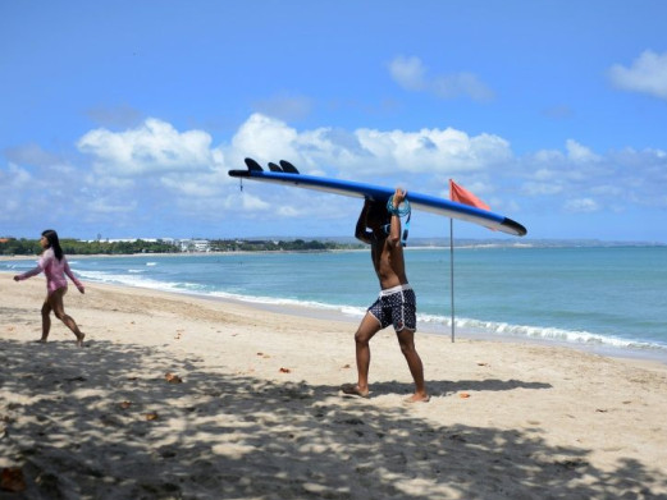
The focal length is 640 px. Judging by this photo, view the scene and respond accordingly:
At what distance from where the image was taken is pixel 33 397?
260 inches

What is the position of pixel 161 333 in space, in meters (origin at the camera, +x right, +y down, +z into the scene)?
(-3.26, 1.59, 12.33)

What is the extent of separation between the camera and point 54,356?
923 cm

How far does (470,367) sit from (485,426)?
3808mm

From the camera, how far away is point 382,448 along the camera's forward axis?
544 cm

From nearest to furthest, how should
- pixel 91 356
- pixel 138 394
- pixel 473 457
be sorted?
1. pixel 473 457
2. pixel 138 394
3. pixel 91 356

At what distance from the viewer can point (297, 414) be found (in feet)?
21.1

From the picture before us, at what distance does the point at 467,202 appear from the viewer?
27.7 ft

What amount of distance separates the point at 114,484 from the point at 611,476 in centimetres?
382

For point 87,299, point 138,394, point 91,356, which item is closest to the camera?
point 138,394

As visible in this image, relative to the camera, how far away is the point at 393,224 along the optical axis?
6.87 meters

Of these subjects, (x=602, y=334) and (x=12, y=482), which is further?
(x=602, y=334)

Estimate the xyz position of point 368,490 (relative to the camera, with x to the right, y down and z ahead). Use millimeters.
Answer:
(246, 1700, 4448)

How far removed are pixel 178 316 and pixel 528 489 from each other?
1565 centimetres

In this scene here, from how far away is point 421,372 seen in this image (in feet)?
23.8

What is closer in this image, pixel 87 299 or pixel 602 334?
pixel 602 334

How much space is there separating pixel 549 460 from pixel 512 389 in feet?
10.6

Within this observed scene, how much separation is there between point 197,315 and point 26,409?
15.5 metres

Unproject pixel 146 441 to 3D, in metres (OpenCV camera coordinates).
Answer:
(-1.54, 1.59, 5.34)

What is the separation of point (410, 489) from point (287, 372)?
4.44m

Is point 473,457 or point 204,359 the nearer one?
point 473,457

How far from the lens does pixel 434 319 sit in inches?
897

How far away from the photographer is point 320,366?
949 centimetres
